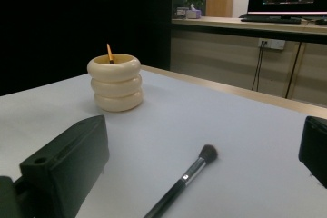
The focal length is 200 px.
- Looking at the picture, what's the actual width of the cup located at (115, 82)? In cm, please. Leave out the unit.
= 9.8
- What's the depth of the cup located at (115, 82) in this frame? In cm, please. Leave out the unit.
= 37.2
